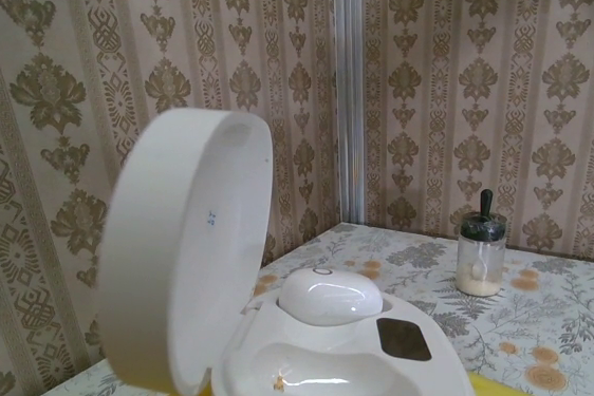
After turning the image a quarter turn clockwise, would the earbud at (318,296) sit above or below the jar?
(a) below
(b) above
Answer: b
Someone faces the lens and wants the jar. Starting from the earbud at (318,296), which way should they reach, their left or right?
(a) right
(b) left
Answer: b
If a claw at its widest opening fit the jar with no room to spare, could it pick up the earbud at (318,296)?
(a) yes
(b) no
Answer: a
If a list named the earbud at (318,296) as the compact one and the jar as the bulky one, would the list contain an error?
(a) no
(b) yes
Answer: a
